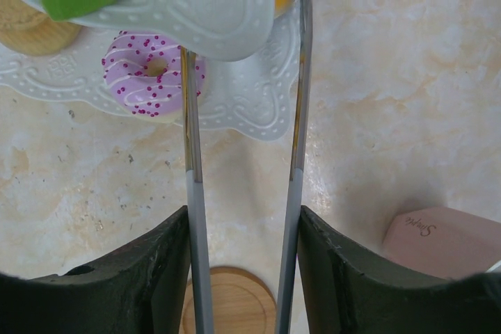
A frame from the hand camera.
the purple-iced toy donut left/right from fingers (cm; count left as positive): +6
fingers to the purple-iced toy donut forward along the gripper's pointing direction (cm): 8
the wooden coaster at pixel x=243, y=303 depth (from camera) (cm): 25
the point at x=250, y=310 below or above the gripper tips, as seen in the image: below
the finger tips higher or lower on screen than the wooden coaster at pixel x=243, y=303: higher
